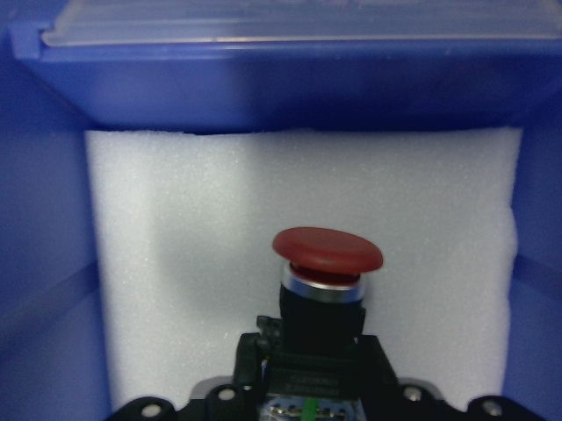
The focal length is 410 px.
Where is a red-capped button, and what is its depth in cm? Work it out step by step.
Location: (325, 250)
Edges: (273, 243), (382, 258)
Span in pixels = √((382 − 273)² + (258 − 243)²) = 110 px
Physical span ≈ 3.8 cm
Depth = focal length × physical span / span in pixels = 410 × 3.8 / 110 = 14.2 cm
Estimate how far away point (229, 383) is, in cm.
11.5
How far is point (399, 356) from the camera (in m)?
0.179
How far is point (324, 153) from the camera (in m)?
0.163
